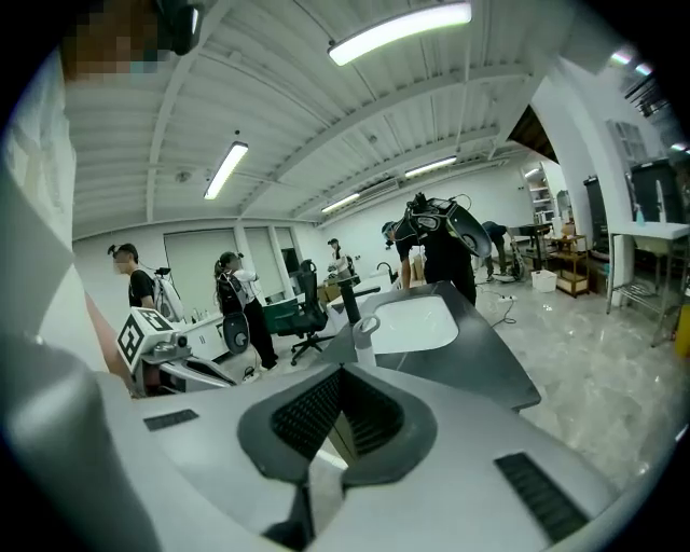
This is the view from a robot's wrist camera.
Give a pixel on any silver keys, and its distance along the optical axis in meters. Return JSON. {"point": null, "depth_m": null}
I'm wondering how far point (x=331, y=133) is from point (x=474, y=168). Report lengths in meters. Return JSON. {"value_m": 3.65}
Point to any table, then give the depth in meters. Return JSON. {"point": [474, 347], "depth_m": 0.28}
